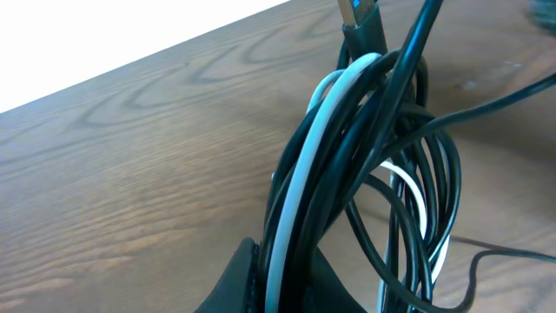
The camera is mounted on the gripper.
[INFO] measured depth of the point at 112,101 (mm): 466
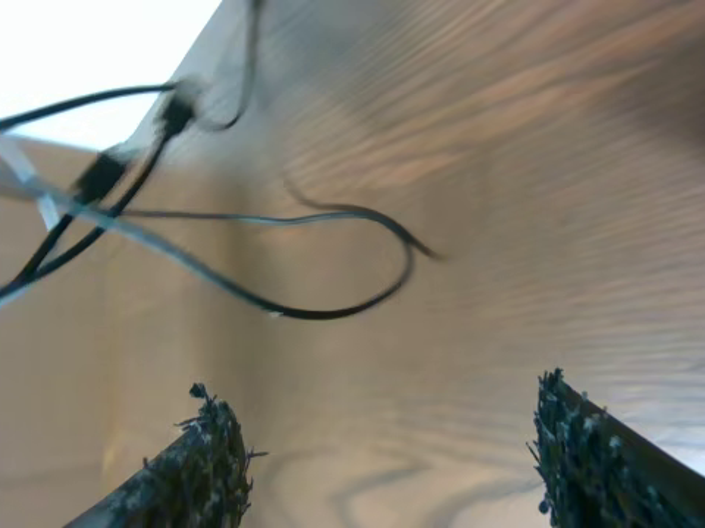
[INFO] measured depth of the point at 447,201 (mm): 284
